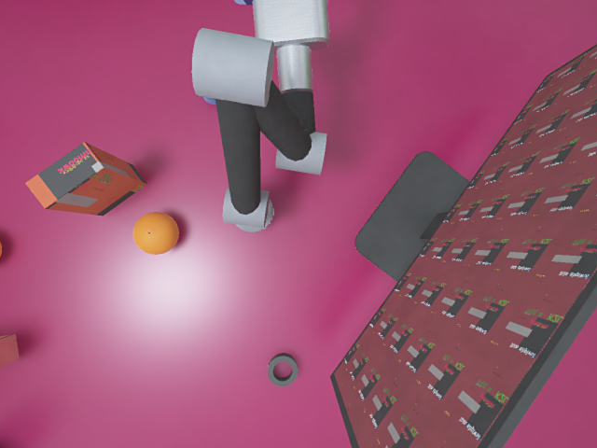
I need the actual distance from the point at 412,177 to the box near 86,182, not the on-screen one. 50.0 cm
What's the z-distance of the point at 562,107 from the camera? 47.2 cm
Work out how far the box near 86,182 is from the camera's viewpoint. 52.9 cm
